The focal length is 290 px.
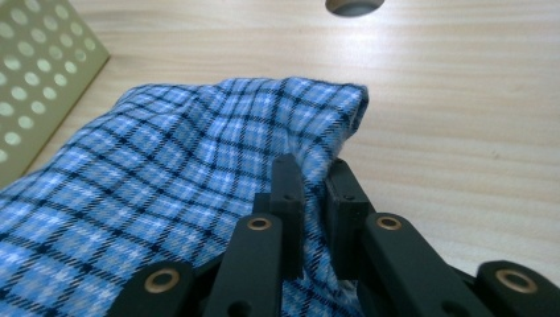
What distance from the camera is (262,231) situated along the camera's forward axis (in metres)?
0.067

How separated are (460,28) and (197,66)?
202 millimetres

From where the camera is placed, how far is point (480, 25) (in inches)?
7.81

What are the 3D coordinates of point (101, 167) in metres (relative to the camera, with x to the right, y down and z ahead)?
(-0.061, 0.003, 0.098)

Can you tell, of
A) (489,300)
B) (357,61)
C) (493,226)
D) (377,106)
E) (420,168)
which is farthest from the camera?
(357,61)

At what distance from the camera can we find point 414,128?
168 millimetres

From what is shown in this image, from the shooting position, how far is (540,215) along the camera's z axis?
5.16 inches

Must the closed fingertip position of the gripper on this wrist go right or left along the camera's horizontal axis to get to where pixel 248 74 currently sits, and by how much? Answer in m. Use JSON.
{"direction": "left", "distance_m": 0.033}

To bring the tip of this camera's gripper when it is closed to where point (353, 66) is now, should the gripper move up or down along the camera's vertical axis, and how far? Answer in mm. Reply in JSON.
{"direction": "up", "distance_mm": 72}

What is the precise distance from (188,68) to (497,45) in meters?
0.229

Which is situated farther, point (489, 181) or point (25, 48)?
point (25, 48)

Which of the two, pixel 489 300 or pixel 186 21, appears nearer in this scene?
pixel 489 300

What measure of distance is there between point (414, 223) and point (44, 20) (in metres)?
0.296

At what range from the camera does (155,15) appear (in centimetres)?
30.7

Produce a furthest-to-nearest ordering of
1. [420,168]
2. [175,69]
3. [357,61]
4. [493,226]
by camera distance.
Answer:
[175,69] → [357,61] → [420,168] → [493,226]

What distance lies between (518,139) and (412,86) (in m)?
0.064

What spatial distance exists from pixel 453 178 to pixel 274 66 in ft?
0.477

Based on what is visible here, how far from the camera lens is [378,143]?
16.8 centimetres

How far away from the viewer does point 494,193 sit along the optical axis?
5.52 inches

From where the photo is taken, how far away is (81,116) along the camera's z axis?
0.798 feet

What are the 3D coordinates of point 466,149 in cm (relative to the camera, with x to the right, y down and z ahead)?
(10.2, -0.5, 15.5)

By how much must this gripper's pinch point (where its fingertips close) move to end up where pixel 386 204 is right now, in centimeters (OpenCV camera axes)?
(4.7, 1.7, 3.7)

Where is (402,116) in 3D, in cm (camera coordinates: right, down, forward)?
(7.5, -2.5, 17.4)

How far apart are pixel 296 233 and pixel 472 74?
0.567 ft

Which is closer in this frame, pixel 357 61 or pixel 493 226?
pixel 493 226

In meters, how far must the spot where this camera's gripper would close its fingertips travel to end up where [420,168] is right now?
0.080

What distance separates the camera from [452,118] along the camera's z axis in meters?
0.166
